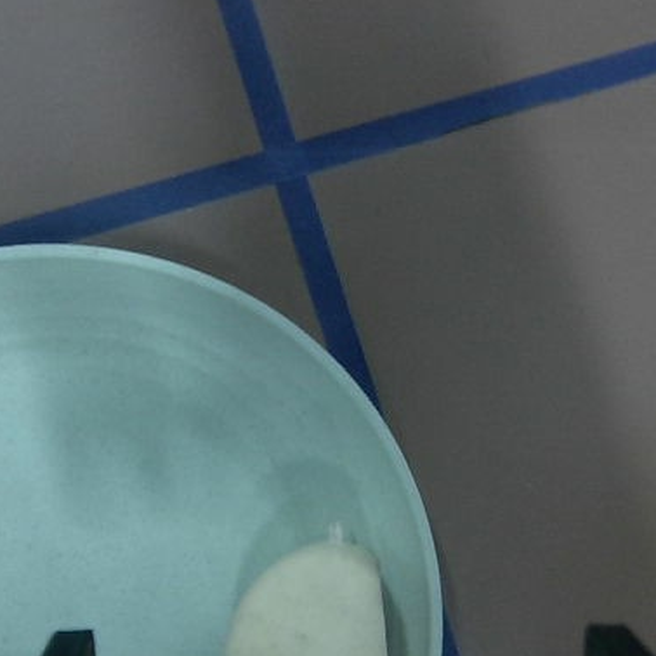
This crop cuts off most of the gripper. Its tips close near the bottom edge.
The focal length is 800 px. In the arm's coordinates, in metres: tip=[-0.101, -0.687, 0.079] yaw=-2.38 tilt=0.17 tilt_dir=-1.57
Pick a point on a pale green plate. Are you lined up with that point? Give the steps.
Pale green plate: at (7, 446)
Going straight down, the gripper lands at: (304, 595)
Gap right in the picture ≈ -0.077 m
Gap up in the picture ≈ 0.035 m
Picture right, in the arm's axes = (cos(yaw), sin(yaw)) = (cos(-2.38), sin(-2.38)) = (-0.724, -0.690)
Picture up, in the arm's axes = (-sin(yaw), cos(yaw)) = (0.690, -0.724)
Move = gap right × picture right + gap up × picture up = -0.077 × (-0.724, -0.690) + 0.035 × (0.690, -0.724) = (0.080, 0.028) m
Goal = tip + move = (-0.101, -0.687) + (0.080, 0.028) = (-0.021, -0.659) m
Length of the move = √(0.080² + 0.028²) = 0.085 m
Lined up (within 0.02 m)? 0.085 ≥ 0.02, so no
